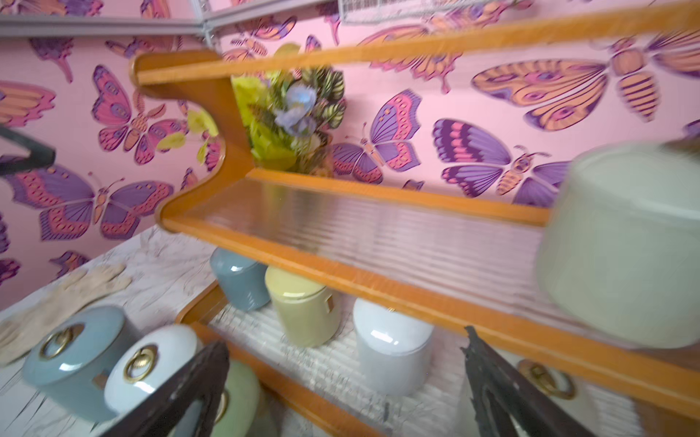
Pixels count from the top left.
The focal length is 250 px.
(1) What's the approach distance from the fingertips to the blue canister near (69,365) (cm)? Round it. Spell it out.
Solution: Eight centimetres
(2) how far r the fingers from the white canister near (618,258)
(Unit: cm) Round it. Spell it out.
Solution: Thirteen centimetres
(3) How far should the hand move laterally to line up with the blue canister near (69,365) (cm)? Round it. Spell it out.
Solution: Left: twenty-six centimetres
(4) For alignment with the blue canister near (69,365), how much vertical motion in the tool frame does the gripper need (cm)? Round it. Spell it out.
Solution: Down: thirteen centimetres
